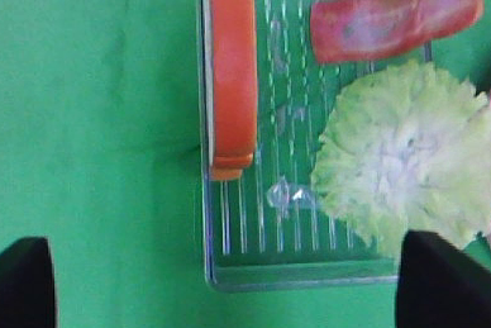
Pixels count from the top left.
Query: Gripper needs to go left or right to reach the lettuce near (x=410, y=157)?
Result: right
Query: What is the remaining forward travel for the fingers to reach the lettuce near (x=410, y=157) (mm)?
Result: approximately 223 millimetres
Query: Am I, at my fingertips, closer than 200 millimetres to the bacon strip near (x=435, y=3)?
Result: no
